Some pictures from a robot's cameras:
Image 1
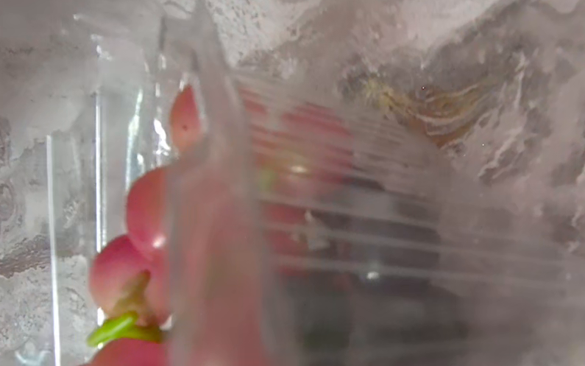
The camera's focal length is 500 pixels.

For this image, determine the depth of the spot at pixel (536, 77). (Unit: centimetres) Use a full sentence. The spot at pixel (536, 77) sits 10.7 centimetres from the camera.
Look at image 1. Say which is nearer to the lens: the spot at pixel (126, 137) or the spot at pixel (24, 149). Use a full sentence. The nearer to the camera, of the spot at pixel (126, 137) and the spot at pixel (24, 149), is the spot at pixel (126, 137).
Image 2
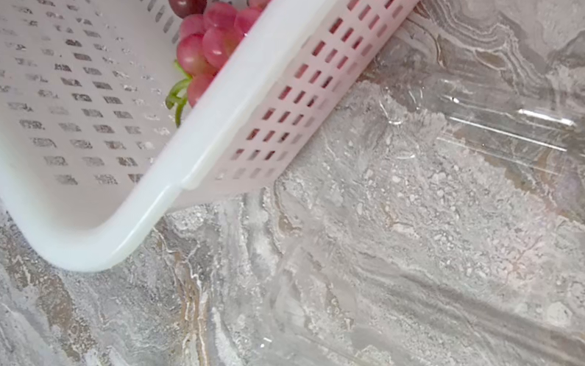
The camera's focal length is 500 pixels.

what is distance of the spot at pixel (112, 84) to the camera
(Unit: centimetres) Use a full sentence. The spot at pixel (112, 84) is at a depth of 29.6 centimetres.
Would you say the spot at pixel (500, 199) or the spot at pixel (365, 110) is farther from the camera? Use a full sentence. Given the spot at pixel (500, 199) and the spot at pixel (365, 110), the farther one from the lens is the spot at pixel (365, 110).
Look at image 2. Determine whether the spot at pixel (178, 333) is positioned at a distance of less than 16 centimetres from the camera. No.
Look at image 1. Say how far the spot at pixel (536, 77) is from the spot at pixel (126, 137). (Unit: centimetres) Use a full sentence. The straight-line distance between the spot at pixel (536, 77) and the spot at pixel (126, 137) is 15.4 centimetres.
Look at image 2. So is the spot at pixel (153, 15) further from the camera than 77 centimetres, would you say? No.
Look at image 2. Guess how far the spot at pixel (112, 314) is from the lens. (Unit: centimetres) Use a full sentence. Relative to the camera, the spot at pixel (112, 314) sits at a depth of 34.5 centimetres.
